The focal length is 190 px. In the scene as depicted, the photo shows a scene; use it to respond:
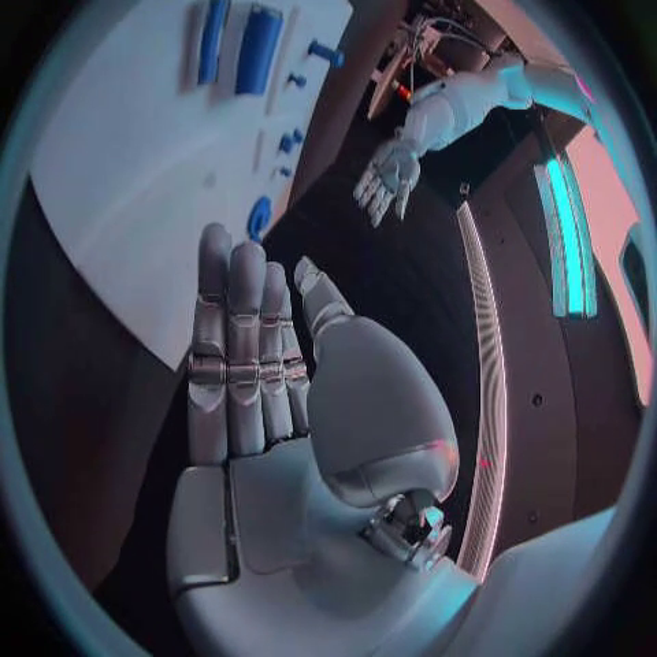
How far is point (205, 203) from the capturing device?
5.92 inches

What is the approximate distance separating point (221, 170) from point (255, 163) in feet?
0.226

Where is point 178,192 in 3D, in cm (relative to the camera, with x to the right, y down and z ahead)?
(-12.2, -9.0, 10.9)

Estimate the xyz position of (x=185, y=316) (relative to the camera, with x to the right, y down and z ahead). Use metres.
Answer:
(-0.187, -0.011, 0.205)

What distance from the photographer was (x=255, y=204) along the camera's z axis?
0.262 m

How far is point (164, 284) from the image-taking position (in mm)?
139

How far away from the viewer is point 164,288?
0.465 feet

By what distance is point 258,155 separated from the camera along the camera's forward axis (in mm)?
191

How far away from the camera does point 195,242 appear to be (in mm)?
163

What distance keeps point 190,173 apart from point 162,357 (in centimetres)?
17.9

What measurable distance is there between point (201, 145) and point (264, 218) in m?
0.183

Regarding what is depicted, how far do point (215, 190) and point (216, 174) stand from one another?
0.015 metres

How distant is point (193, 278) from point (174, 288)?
33 mm

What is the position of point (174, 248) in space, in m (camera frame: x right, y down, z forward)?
(-0.144, -0.060, 0.135)

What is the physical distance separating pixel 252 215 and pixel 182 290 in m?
0.152

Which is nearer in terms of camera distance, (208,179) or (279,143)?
(208,179)

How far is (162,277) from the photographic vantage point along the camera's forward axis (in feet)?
0.432

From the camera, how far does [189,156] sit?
10.0cm

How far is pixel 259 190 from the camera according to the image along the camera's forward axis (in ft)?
0.821
